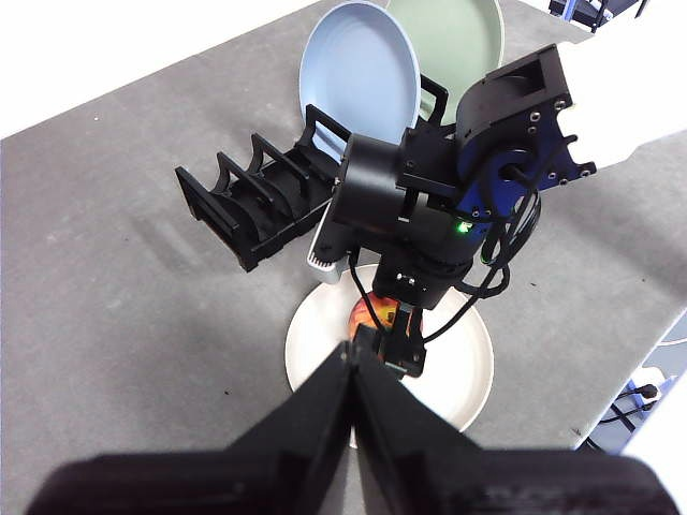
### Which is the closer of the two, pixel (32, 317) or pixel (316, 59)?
Pixel (32, 317)

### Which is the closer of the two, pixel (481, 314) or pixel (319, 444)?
Pixel (319, 444)

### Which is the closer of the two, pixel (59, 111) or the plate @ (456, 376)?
The plate @ (456, 376)

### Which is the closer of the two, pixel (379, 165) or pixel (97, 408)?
Pixel (379, 165)

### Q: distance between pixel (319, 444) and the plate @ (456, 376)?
0.423 metres

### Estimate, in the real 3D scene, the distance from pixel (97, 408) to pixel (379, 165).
0.365 metres

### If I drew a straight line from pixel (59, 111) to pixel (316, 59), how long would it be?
0.407 metres

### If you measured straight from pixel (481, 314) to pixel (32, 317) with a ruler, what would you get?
0.482 metres

